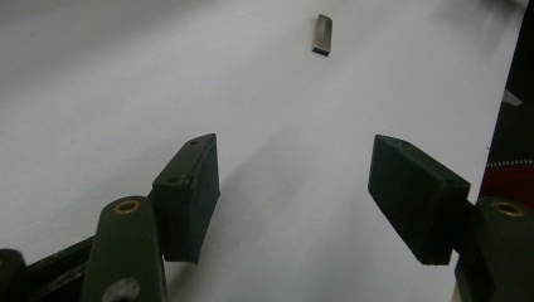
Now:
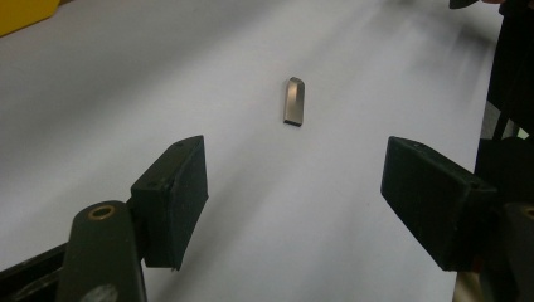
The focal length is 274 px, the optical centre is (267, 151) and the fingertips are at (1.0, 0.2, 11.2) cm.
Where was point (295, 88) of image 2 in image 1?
[323, 23]
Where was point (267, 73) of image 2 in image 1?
[297, 10]
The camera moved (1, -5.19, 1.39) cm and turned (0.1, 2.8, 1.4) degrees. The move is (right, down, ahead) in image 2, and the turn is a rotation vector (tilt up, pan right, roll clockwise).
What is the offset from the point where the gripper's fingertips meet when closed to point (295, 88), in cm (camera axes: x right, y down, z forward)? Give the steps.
Match in image 1: (323, 23)
Lens distortion: small
Corrected for the turn = (323, 23) rotated by (-0.1, -2.8, -1.4) degrees = (306, 24)
Disparity in y = 24 - 88 = -64 px
Pixels from centre = 24 - 151 = -127 px
Depth = (focal length * move down - pixels from centre * move ahead) / disparity = (274 * (-5.19) - (-127) * 1.39) / (-64) = (-1422.06 - (-176.53)) / (-64) = -1245.53 / (-64) = 19.5 cm
Right of the camera = (x - centre x) * depth / focal length = (295 - 267) * 19.5 / 274 = 2.0 cm
Down from the camera = (y - centre y) * depth / focal length = (88 - 151) * 19.5 / 274 = -4.5 cm
Offset = (right, down, depth) - fingertips = (2.0, -4.5, 19.5) - (1.0, 0.2, 11.2) = (1.0, -4.7, 8.3) cm
Is that point where the fingertips would close? no
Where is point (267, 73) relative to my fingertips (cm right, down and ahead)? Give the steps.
Match in image 1: (297, 10)
Lens distortion: small
Corrected for the turn = (297, 10) rotated by (-0.1, -2.8, -1.4) degrees = (280, 11)
Disparity in y = 11 - 73 = -62 px
Pixels from centre = 11 - 151 = -140 px
Depth = (focal length * move down - pixels from centre * move ahead) / disparity = (274 * (-5.19) - (-140) * 1.39) / (-62) = (-1422.06 - (-194.6)) / (-62) = -1227.46 / (-62) = 19.8 cm
Right of the camera = (x - centre x) * depth / focal length = (267 - 267) * 19.8 / 274 = 0.0 cm
Down from the camera = (y - centre y) * depth / focal length = (73 - 151) * 19.8 / 274 = -5.6 cm
Offset = (right, down, depth) - fingertips = (0.0, -5.6, 19.8) - (1.0, 0.2, 11.2) = (-1.0, -5.8, 8.6) cm
Is that point where the fingertips would close? no
